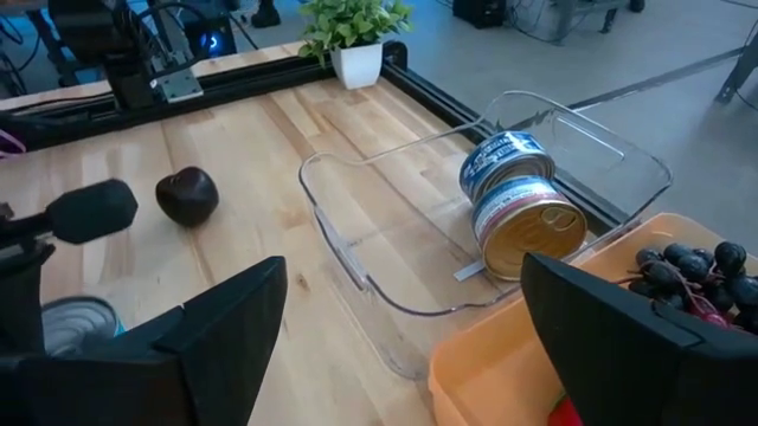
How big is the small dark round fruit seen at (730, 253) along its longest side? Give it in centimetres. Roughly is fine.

2

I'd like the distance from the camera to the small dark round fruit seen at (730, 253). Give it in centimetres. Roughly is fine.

26

